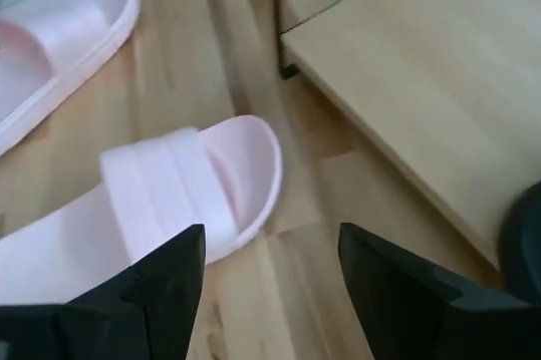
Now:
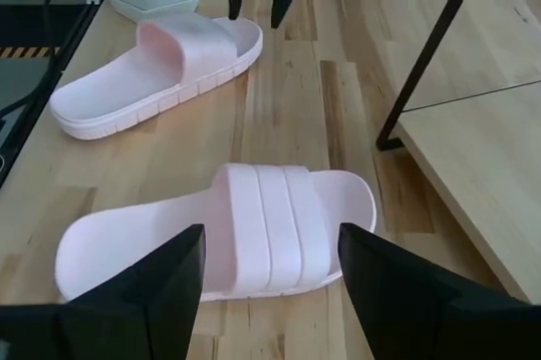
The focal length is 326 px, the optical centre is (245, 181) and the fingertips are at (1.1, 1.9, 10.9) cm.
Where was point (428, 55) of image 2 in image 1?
out of view
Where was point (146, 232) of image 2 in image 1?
[53, 245]
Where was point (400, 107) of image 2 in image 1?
[278, 28]
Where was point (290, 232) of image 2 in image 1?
[182, 202]
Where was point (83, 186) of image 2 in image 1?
out of view
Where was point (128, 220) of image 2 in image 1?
[32, 238]
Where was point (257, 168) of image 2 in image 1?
[135, 147]
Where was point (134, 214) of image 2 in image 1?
[37, 230]
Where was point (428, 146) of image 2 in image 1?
[321, 65]
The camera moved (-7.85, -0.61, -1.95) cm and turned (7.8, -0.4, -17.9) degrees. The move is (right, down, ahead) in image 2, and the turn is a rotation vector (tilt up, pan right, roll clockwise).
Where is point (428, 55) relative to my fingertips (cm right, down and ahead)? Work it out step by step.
Match in image 1: out of view, so can't triangulate
Depth ≈ 24.3 cm
Right of the camera = (x − centre x) × depth ÷ focal length = (428 − 245) × 24.3 ÷ 326 = 13.6 cm
Down from the camera = (y − centre y) × depth ÷ focal length = (55 − 181) × 24.3 ÷ 326 = -9.4 cm
Offset = (right, down, depth) − fingertips = (13.6, -9.4, 24.3) − (1.1, 1.9, 10.9) = (12.5, -11.3, 13.4) cm
If I closed now, would that point be between the fingertips? no
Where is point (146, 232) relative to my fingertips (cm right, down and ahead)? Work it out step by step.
Match in image 1: (53, 245)
Lens distortion: small
Corrected for the turn = (53, 245) rotated by (-7.8, 0.4, 17.9) degrees = (34, 227)
Shift in x = 34 − 146 = -112 px
Pixels from centre = 34 − 245 = -211 px
Depth = (focal length × move right − pixels from centre × move ahead) ÷ shift = (326 × (-7.85) − (-211) × (-1.95)) ÷ (-112) = (-2559.1 − 411.45) ÷ (-112) = -2970.55 ÷ (-112) = 26.5 cm
Right of the camera = (x − centre x) × depth ÷ focal length = (146 − 245) × 26.5 ÷ 326 = -8.0 cm
Down from the camera = (y − centre y) × depth ÷ focal length = (232 − 181) × 26.5 ÷ 326 = 4.1 cm
Offset = (right, down, depth) − fingertips = (-8.0, 4.1, 26.5) − (1.1, 1.9, 10.9) = (-9.1, 2.2, 15.6) cm
If I closed now, would that point be between the fingertips? no
